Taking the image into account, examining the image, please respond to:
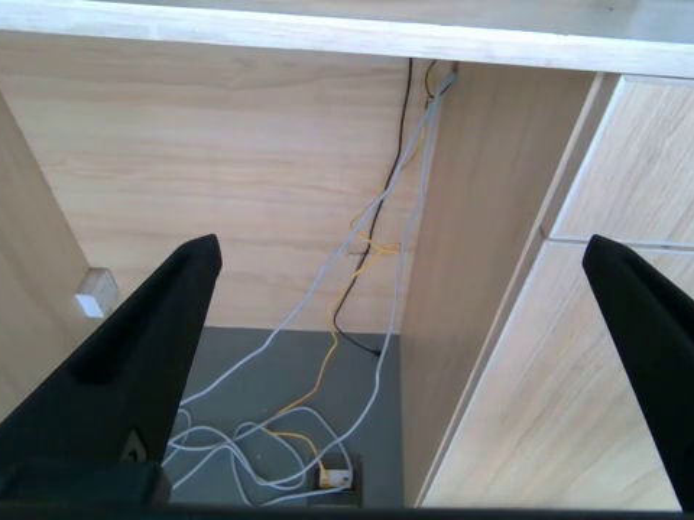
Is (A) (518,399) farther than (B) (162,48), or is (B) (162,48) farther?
(B) (162,48)

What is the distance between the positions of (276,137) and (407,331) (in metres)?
0.488

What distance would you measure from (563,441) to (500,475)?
0.432 ft

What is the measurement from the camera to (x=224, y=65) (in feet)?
2.573

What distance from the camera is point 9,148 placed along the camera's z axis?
87.0 centimetres

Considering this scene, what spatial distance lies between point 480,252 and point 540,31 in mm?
293

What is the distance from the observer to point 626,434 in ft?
1.798

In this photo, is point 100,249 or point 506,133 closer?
point 506,133

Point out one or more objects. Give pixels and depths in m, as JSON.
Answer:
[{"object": "drawers", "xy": [691, 159], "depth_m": 0.288}]

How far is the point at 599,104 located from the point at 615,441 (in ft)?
1.476

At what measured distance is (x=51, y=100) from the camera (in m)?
0.850

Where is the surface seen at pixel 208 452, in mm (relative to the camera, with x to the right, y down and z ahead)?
(-287, 407, 1045)

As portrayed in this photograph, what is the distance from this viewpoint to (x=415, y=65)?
2.458ft

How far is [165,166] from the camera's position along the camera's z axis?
92.7 centimetres

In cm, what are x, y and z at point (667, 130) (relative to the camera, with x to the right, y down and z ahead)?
(18.4, -7.4, 27.6)

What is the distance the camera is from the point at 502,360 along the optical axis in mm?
458

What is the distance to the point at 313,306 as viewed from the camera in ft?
3.847

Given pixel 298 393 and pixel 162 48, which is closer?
pixel 162 48
